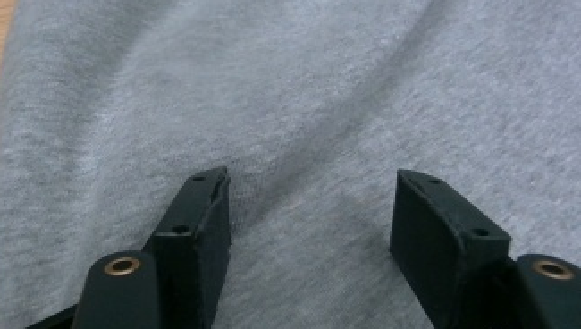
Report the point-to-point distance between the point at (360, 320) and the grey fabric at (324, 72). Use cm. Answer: 8.5 cm
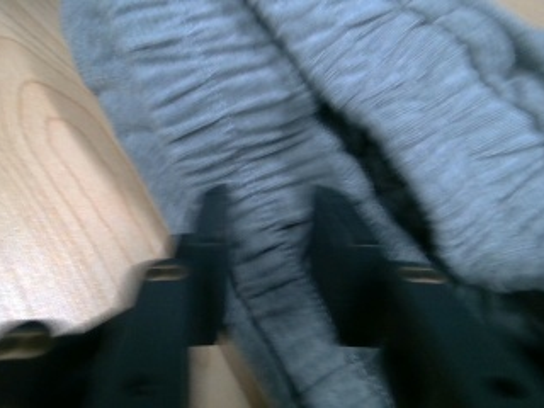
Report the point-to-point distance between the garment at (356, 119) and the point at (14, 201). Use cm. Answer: 11.2 cm
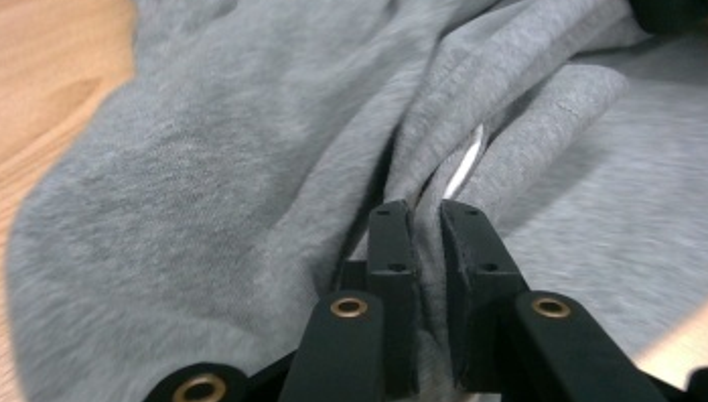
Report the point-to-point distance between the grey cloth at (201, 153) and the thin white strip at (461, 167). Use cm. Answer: 7.4 cm
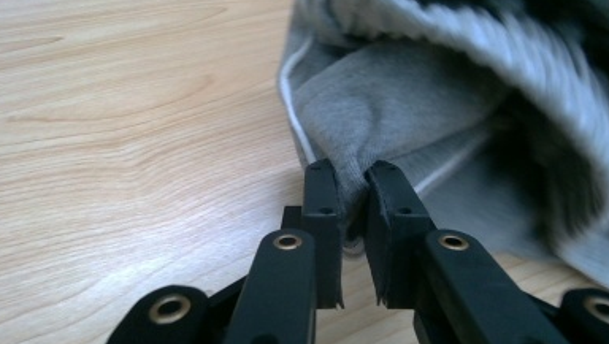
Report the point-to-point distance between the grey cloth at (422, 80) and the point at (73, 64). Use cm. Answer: 19.0 cm
